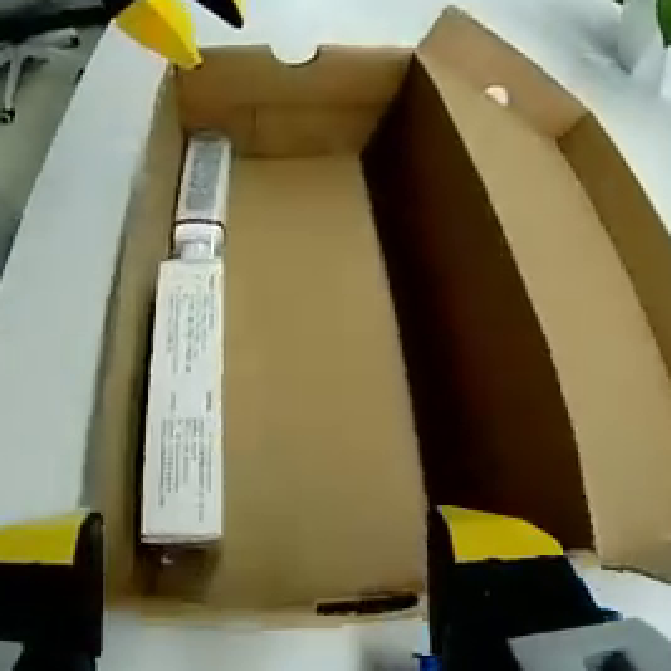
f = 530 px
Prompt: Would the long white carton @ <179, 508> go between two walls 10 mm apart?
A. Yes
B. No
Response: B.

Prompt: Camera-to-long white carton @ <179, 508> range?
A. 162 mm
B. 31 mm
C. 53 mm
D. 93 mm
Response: A.

